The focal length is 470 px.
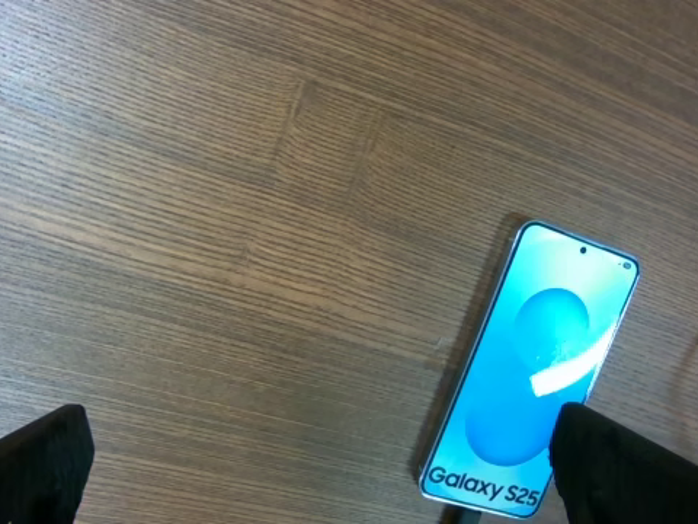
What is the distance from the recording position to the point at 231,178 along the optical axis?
20.1cm

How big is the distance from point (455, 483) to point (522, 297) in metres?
0.10

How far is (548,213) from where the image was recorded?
237 mm

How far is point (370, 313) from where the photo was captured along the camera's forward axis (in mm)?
224

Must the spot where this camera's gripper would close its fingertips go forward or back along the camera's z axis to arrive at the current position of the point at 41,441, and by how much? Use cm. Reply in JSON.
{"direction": "back", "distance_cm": 1.9}

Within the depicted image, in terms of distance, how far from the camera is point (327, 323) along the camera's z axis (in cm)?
22.0

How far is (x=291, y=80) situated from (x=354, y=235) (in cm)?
7.2

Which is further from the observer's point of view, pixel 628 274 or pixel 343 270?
pixel 628 274

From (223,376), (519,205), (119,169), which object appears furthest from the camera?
(519,205)

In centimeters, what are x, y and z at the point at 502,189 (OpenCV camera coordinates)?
(7.3, -3.4, 23.0)

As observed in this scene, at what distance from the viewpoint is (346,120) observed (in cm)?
20.8

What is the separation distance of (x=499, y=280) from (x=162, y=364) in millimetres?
164

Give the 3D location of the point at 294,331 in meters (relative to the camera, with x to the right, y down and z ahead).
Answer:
(-0.025, 0.032, 0.217)

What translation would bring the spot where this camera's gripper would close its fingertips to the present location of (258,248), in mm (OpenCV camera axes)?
(-34, -40, 113)

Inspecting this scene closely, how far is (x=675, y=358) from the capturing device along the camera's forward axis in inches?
10.55

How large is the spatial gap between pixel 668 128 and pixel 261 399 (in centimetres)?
24.3

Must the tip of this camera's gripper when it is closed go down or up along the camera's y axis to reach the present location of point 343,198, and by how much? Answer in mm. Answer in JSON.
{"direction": "up", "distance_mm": 63}

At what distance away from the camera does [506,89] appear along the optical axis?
223mm

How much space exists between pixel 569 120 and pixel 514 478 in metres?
0.18

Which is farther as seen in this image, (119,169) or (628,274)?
(628,274)

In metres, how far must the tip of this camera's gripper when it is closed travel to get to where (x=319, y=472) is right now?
0.15

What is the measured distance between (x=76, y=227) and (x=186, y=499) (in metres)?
0.14

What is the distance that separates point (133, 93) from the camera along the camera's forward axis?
18.7 centimetres

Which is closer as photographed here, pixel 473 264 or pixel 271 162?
pixel 271 162

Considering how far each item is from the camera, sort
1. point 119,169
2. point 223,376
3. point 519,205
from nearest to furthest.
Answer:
point 119,169 < point 223,376 < point 519,205

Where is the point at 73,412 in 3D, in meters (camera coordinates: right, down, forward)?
(-0.053, 0.029, 0.087)

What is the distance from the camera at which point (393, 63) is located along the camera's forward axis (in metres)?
0.21
